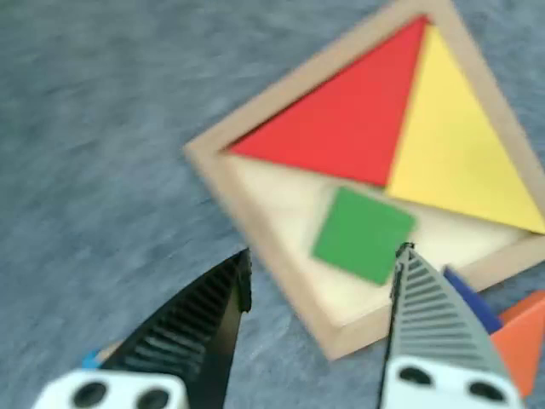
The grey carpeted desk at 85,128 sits 0.176 metres from the camera.
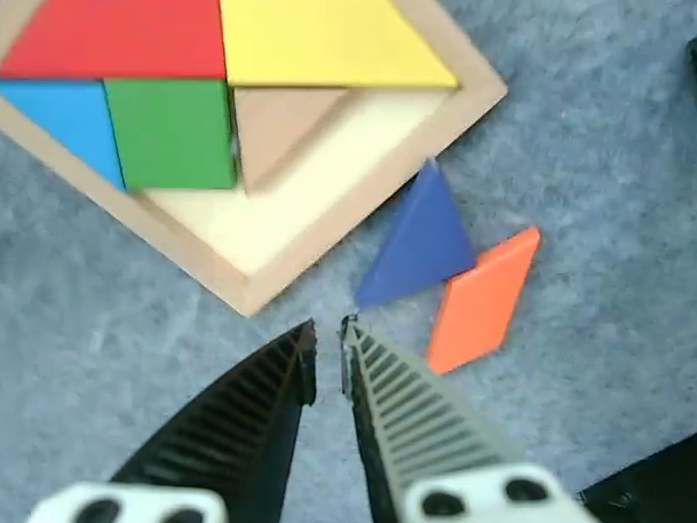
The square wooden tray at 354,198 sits 0.171 metres from the camera.
